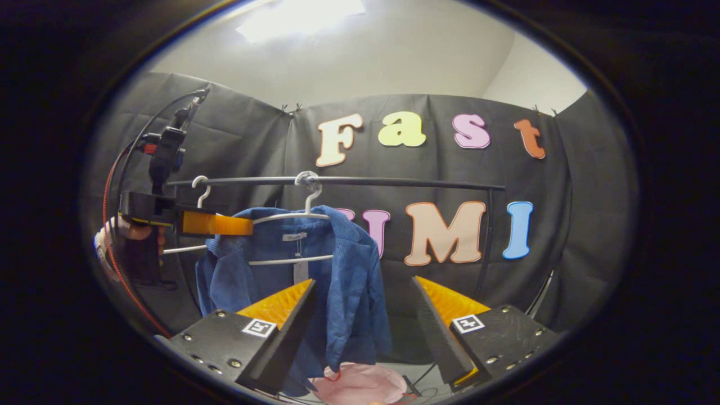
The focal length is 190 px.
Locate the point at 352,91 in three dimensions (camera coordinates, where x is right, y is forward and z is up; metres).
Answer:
(-0.070, 1.084, 0.994)

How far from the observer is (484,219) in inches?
24.36

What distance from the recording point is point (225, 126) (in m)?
0.62

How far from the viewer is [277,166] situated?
92.5 cm

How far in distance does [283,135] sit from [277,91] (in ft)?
2.81

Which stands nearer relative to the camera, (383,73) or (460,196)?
(460,196)

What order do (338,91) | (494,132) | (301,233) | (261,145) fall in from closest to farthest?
1. (301,233)
2. (494,132)
3. (261,145)
4. (338,91)

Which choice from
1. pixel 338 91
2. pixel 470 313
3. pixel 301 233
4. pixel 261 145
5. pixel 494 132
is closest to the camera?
pixel 470 313

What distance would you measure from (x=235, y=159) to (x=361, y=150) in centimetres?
65.0

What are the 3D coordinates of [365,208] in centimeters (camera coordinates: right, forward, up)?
(1.9, 77.7, -0.8)

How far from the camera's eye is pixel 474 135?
65.7 cm

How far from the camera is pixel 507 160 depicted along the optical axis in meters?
0.60

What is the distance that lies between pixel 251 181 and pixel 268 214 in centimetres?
9.2

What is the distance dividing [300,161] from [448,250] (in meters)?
0.91

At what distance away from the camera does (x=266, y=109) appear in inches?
33.31

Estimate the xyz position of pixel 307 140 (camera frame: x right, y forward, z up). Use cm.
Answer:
(-31.3, 94.1, 44.1)

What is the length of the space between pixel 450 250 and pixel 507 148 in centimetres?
62.5

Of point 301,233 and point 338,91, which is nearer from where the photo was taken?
point 301,233

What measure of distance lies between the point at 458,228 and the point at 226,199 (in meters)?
1.09

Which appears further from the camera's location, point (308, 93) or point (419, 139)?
point (308, 93)

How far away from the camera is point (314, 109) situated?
0.98 m

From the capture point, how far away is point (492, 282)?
1.909 feet

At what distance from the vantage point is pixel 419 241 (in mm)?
696
